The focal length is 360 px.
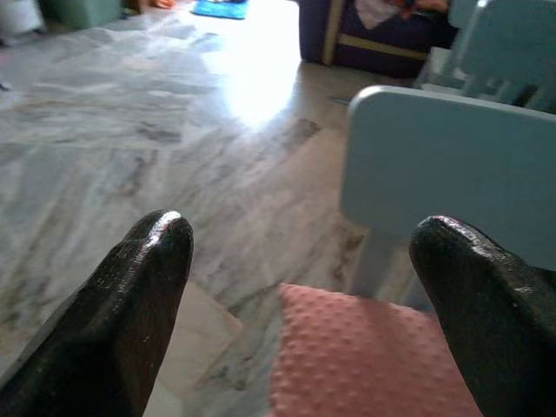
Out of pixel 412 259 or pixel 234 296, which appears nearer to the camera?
pixel 412 259

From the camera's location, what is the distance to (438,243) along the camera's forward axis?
9.1 centimetres

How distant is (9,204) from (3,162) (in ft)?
0.685

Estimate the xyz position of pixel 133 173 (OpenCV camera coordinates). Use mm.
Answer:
(-490, -111, 1160)

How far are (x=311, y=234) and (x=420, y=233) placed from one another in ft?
3.157

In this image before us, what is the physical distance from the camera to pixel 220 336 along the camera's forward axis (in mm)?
835

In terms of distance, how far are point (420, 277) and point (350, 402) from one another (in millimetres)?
379

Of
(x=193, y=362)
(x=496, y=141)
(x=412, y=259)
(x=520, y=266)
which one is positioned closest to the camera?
(x=520, y=266)

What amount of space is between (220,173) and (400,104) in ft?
2.881

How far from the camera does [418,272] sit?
0.102 metres

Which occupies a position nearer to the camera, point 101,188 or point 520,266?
point 520,266

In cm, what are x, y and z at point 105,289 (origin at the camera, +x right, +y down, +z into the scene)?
(-3.2, 1.5, 6.4)

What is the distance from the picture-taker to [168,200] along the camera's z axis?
109.5 centimetres

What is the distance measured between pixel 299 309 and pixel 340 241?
566 millimetres

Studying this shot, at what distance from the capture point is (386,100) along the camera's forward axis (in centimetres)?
39.6

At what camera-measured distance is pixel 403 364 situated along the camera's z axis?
0.443 meters

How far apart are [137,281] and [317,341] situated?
1.420 feet

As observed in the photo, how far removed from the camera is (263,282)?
0.935m

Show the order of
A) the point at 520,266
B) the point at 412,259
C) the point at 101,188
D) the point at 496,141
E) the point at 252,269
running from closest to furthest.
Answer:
the point at 520,266 < the point at 412,259 < the point at 496,141 < the point at 252,269 < the point at 101,188

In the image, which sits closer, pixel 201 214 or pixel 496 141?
pixel 496 141

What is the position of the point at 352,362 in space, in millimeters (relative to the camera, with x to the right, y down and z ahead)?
(89, 197, 443)

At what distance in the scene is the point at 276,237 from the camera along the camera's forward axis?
103.9 cm

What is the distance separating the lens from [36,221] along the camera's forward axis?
38.93 inches
